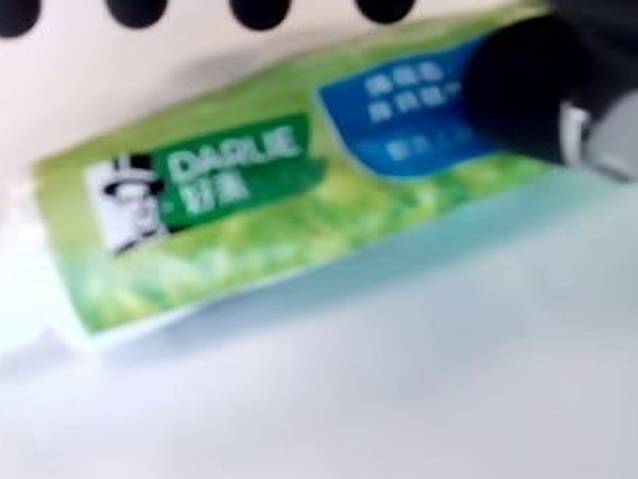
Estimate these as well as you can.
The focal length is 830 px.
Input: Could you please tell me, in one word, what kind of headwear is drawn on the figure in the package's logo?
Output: Hat
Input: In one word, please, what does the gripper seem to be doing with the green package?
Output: Grasping
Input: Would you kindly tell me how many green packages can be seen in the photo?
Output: There is one green package.
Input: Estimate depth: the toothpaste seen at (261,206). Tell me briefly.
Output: From the lens, the toothpaste seen at (261,206) is about 13.0 centimetres away.
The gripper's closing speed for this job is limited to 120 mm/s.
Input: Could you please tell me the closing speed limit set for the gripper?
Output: The gripper's closing speed is limited to 120 mm/s.
